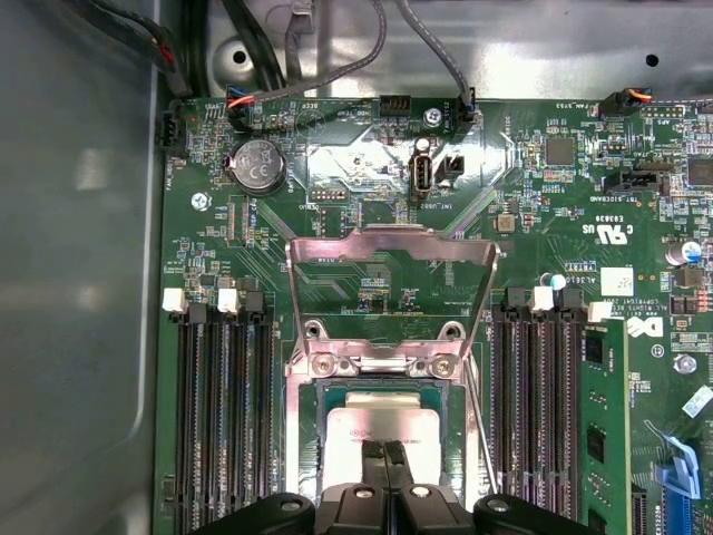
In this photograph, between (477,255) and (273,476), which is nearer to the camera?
(477,255)

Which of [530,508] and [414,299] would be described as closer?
[530,508]

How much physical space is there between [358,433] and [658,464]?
12.0cm

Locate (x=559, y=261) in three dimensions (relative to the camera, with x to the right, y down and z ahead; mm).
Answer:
(82, -5, 177)

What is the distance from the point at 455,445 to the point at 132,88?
0.596 ft

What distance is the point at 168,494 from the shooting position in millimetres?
172

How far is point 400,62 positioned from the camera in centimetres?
19.6

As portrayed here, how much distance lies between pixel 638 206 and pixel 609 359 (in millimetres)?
69

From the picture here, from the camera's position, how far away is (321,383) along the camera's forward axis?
0.560 ft

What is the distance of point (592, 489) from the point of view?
0.523ft

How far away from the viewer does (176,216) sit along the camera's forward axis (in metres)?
0.180

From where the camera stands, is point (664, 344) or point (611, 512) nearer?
point (611, 512)

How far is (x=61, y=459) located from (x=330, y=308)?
0.099m

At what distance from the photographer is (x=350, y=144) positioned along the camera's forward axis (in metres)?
0.180

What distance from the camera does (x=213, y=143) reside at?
181mm

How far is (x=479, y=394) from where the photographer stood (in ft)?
0.564

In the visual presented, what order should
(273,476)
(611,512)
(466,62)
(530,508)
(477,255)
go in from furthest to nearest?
(466,62) → (273,476) → (611,512) → (477,255) → (530,508)

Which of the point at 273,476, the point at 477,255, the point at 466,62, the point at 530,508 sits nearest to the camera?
the point at 530,508

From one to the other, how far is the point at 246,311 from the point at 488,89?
142 millimetres

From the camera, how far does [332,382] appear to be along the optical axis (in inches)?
6.70

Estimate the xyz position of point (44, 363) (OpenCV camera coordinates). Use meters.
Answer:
(-0.085, 0.025, 0.118)

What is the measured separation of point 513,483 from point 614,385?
5.6cm

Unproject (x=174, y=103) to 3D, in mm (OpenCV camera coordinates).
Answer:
(-75, -70, 180)
